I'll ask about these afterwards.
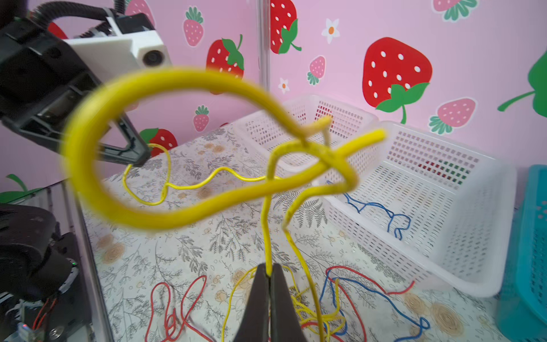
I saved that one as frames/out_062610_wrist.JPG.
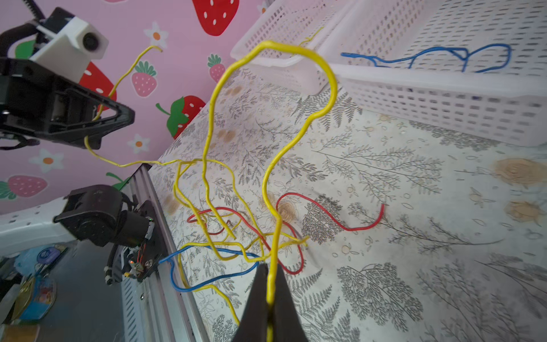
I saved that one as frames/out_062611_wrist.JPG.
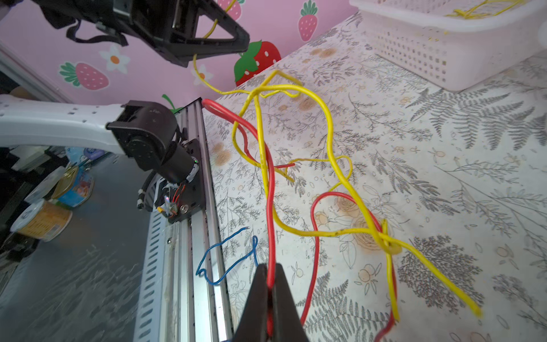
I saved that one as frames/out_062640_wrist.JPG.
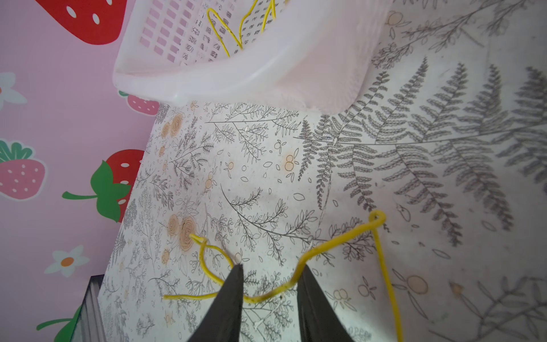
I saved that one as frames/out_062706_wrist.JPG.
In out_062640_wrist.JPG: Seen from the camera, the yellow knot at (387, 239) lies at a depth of 7.5 in.
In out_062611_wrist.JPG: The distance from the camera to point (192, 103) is 27.2 in.
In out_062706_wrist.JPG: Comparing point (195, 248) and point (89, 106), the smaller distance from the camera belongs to point (195, 248).
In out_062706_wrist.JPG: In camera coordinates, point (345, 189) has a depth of 5.2 in.
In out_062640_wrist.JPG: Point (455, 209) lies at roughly 7.7 in from the camera.
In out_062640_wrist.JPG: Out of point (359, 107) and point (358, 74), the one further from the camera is point (358, 74).
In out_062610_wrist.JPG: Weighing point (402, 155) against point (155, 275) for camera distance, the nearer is point (155, 275).
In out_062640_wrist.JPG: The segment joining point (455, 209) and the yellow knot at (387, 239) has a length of 3.0 in.
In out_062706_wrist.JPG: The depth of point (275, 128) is 7.3 in.
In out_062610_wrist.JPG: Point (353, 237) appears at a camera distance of 14.4 in.
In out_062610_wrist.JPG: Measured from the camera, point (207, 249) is 14.8 in away.
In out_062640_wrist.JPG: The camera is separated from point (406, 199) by 8.6 in.
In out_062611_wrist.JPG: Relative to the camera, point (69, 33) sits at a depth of 8.7 in.
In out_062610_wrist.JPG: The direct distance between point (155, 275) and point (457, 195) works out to 26.1 in.
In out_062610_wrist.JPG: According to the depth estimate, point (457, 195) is 17.6 in from the camera.
